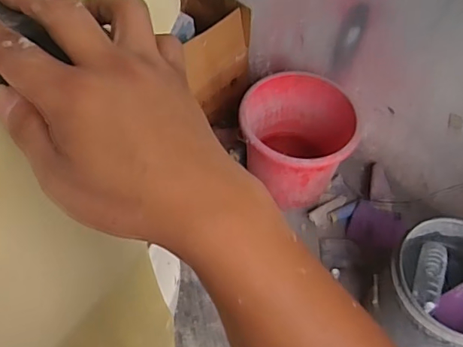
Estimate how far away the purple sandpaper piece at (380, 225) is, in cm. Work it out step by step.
Endpoints: (350, 217), (401, 238)
Actual size ≈ 18.2 cm
Apparent size = sqrt((401 - 350)^2 + (238 - 217)^2) = 55 px
Focal length ≈ 480 px
Depth = focal length * actual size / apparent size = 480 * 18.2 / 55 = 158.8 cm
